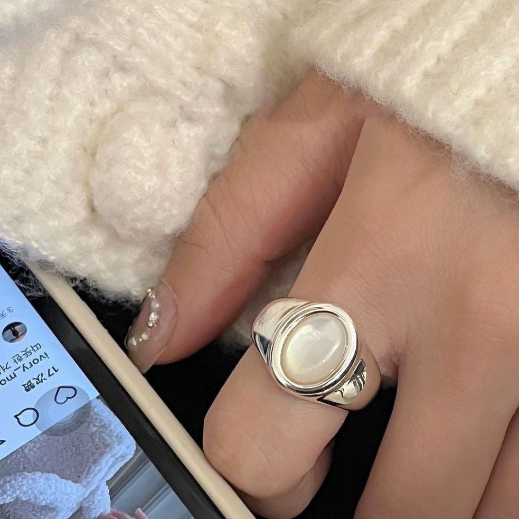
### Width of the oval white stone please.
~0.3 inches

### longest dimension the silver ring
~0.8 inches

### What's the distance from my viewpoint to the oval white stone?
~6.2 inches

